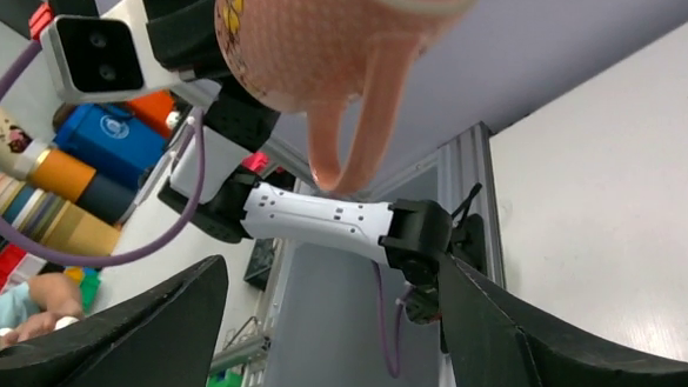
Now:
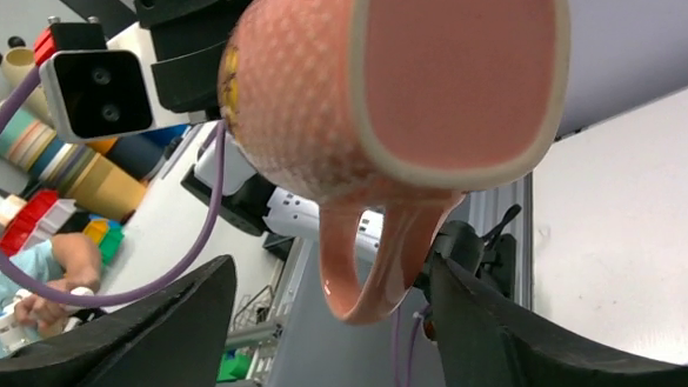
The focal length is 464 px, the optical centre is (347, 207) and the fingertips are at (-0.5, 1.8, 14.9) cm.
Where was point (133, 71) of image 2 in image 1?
[125, 38]
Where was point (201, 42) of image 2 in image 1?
[190, 1]
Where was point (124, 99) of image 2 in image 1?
[117, 62]
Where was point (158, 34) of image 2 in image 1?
[149, 0]
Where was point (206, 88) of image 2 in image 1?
[197, 38]
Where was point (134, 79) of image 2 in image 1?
[126, 46]
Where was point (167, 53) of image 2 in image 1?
[159, 14]
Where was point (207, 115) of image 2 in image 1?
[196, 74]
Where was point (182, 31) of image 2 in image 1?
out of view
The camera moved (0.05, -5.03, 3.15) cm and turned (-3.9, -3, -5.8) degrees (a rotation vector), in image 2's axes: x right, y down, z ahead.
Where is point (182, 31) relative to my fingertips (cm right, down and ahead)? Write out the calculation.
Match in image 1: out of view, so can't triangulate
Depth ~ 21.0 cm
Right of the camera = (x - centre x) * depth / focal length = (182 - 347) * 21.0 / 464 = -7.5 cm
Down from the camera = (y - centre y) * depth / focal length = (31 - 207) * 21.0 / 464 = -8.0 cm
From the fingertips = (right, down, depth) - fingertips = (-7.5, -8.0, 21.0) - (-0.5, 1.8, 14.9) = (-7.0, -9.8, 6.1) cm
Would closing now pinch that exact spot? no
